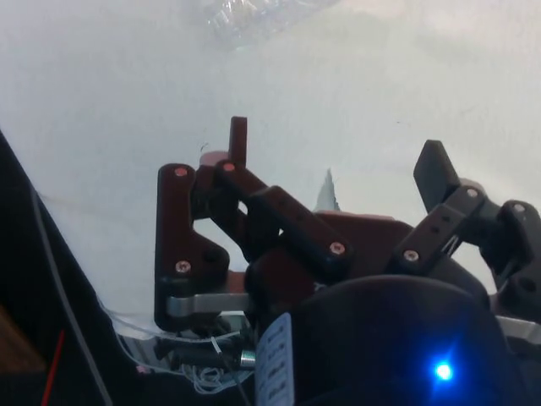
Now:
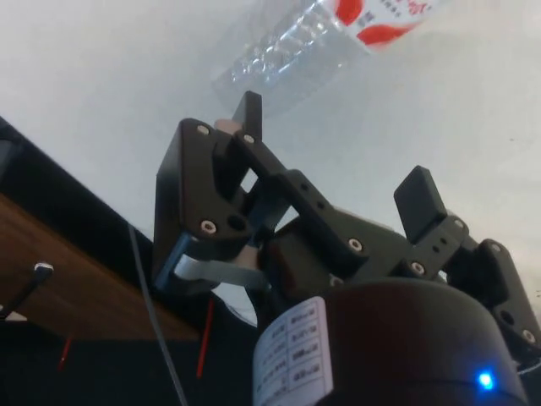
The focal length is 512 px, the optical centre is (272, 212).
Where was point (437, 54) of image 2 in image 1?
[363, 34]
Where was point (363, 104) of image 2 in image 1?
[300, 71]
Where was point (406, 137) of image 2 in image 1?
[325, 110]
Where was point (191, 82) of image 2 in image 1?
[162, 24]
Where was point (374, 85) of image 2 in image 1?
[313, 54]
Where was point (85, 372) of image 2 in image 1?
out of view
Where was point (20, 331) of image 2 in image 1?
out of view
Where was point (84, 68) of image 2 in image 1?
out of view
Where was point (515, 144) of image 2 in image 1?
[401, 126]
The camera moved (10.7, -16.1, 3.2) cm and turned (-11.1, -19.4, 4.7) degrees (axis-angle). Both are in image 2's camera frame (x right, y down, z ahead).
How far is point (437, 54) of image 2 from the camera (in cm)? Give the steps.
In image 1: (363, 34)
Lens distortion: small
Corrected for the turn = (363, 34) rotated by (11.1, 19.4, -4.7) degrees = (558, -139)
Disparity in y = -139 - 54 = -193 px
Pixels from centre = -139 - 212 = -351 px
Depth = (focal length * move down - pixels from centre * move ahead) / disparity = (512 * (-16.1) - (-351) * 3.2) / (-193) = (-8243.2 - (-1123.2)) / (-193) = -7120 / (-193) = 36.9 cm
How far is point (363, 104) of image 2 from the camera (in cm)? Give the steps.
In image 1: (300, 71)
Lens distortion: small
Corrected for the turn = (300, 71) rotated by (11.1, 19.4, -4.7) degrees = (476, -71)
Disparity in y = -71 - 104 = -175 px
Pixels from centre = -71 - 212 = -283 px
Depth = (focal length * move down - pixels from centre * move ahead) / disparity = (512 * (-16.1) - (-283) * 3.2) / (-175) = (-8243.2 - (-905.6)) / (-175) = -7337.6 / (-175) = 41.9 cm
